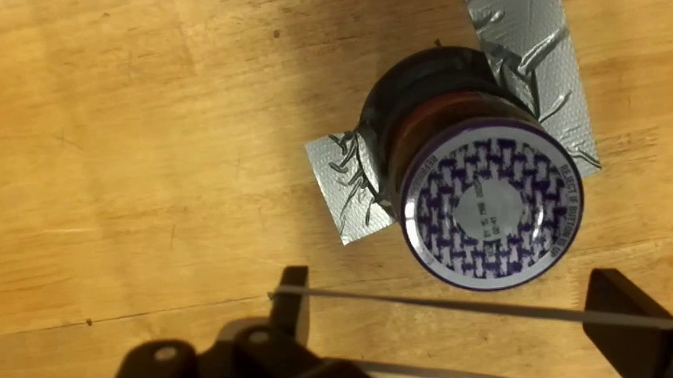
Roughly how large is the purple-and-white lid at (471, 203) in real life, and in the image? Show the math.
Real span ≈ 6.4 cm
Endpoints: (402, 203), (582, 203)
Span in the image = 582 - 402 = 180 px
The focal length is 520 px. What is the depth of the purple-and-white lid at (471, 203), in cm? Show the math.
Depth = focal length × real span / span in the image = 520 × 6.4 / 180 = 18.5 cm
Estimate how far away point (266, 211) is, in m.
0.337
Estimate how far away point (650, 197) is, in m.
0.317
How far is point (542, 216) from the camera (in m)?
0.190
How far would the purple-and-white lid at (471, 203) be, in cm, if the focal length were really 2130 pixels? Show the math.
Depth = focal length × real span / span in the image = 2130 × 6.4 / 180 = 75.7 cm
